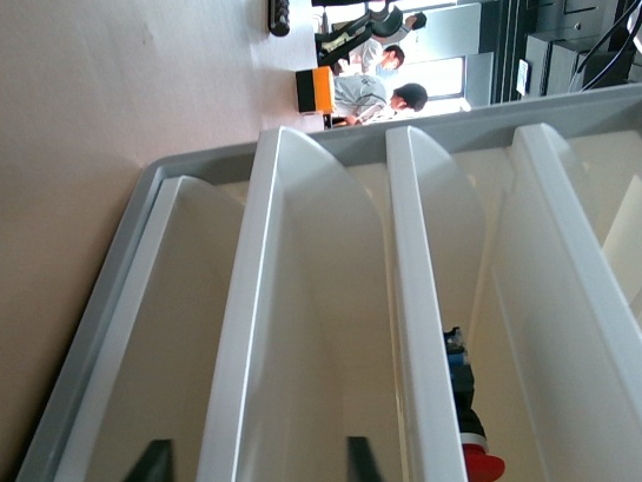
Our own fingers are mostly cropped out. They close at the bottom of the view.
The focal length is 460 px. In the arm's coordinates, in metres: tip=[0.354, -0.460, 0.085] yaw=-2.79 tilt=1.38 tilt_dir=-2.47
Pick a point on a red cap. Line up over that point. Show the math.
Red cap: pixel (483, 470)
Going straight down, the gripper lands at: (261, 459)
Gap right in the picture ≈ 0.068 m
Gap up in the picture ≈ -0.014 m
Picture right, in the arm's axes = (cos(yaw), sin(yaw)) = (cos(-2.79), sin(-2.79)) = (-0.939, -0.344)
Picture up, in the arm's axes = (-sin(yaw), cos(yaw)) = (0.344, -0.939)
Move = gap right · picture right + gap up · picture up = 0.068 · (-0.939, -0.344) + (-0.014) · (0.344, -0.939) = (-0.069, -0.010) m
New position = tip + move = (0.354, -0.460) + (-0.069, -0.010) = (0.285, -0.470) m
Distance to move = √((-0.069)² + (-0.010)²) = 0.070 m
Lined up before the move (within 0.02 m)? 0.070 ≥ 0.02, so no
